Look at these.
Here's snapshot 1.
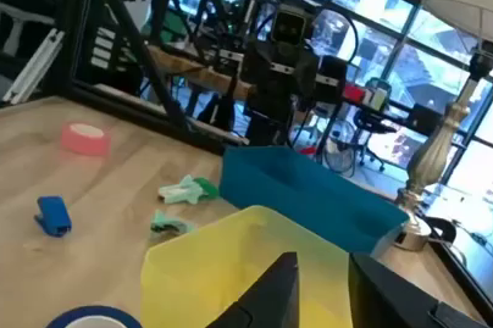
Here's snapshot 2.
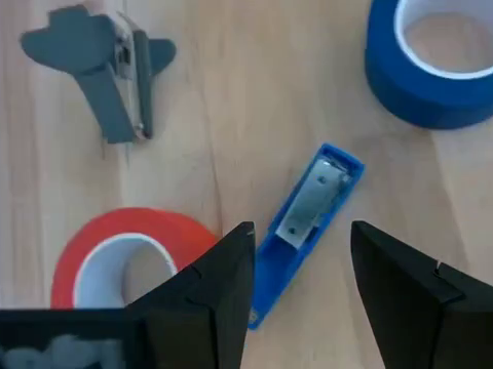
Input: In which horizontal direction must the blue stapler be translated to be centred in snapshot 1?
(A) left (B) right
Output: (B)
